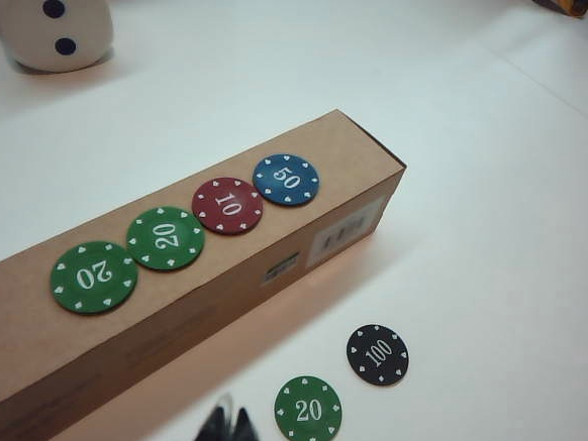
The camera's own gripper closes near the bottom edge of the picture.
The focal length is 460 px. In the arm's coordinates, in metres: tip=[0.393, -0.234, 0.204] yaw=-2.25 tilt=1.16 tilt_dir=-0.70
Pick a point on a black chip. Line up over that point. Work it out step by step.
Black chip: pixel (378, 353)
Going straight down, the gripper lands: below the image
Error right in the image: about 0.085 m
Error up in the image: about 0.095 m
Image right, in the arm's axes = (cos(yaw), sin(yaw)) = (cos(-2.25), sin(-2.25)) = (-0.628, -0.778)
Image up, in the arm's axes = (-sin(yaw), cos(yaw)) = (0.778, -0.628)
Move = error right * image right + error up * image up = 0.085 * (-0.628, -0.778) + 0.095 * (0.778, -0.628) = (0.021, -0.126) m
New position = tip + move = (0.393, -0.234) + (0.021, -0.126) = (0.414, -0.360) m
Length of the move = sqrt(0.021^2 + (-0.126)^2) = 0.128 m
Lined up before the move (within 0.02 m)? 0.128 >= 0.02, so no
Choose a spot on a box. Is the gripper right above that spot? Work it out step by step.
Box: pixel (29, 365)
Going straight down, the gripper lands: below the image
Error right in the image: about -0.088 m
Error up in the image: about 0.048 m
Image right, in the arm's axes = (cos(yaw), sin(yaw)) = (cos(-2.25), sin(-2.25)) = (-0.628, -0.778)
Image up, in the arm's axes = (-sin(yaw), cos(yaw)) = (0.778, -0.628)
Move = error right * image right + error up * image up = -0.088 * (-0.628, -0.778) + 0.048 * (0.778, -0.628) = (0.093, 0.038) m
New position = tip + move = (0.393, -0.234) + (0.093, 0.038) = (0.486, -0.196) m
Length of the move = sqrt(0.093^2 + 0.038^2) = 0.100 m
Lined up (within 0.02 m)? 0.100 >= 0.02, so no
